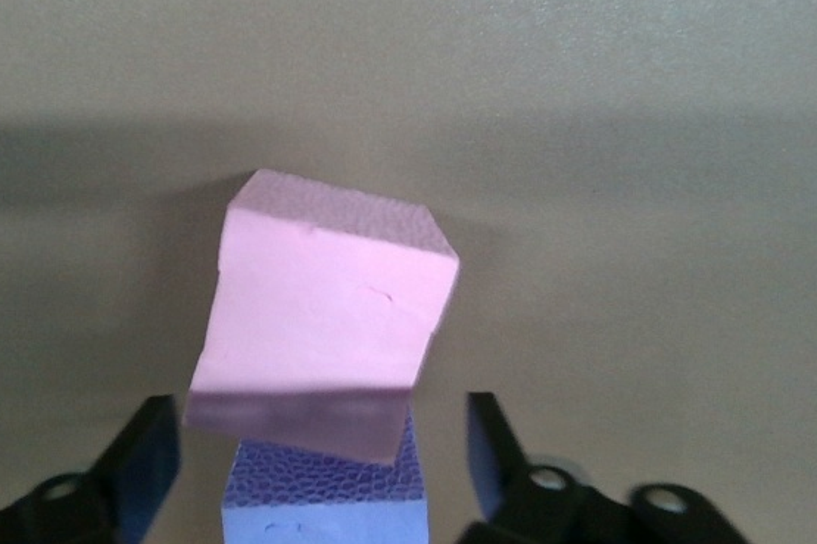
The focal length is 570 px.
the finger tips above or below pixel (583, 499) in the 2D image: above
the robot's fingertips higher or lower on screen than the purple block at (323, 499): higher
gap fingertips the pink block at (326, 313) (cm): 4.6
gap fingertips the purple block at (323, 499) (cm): 2.8
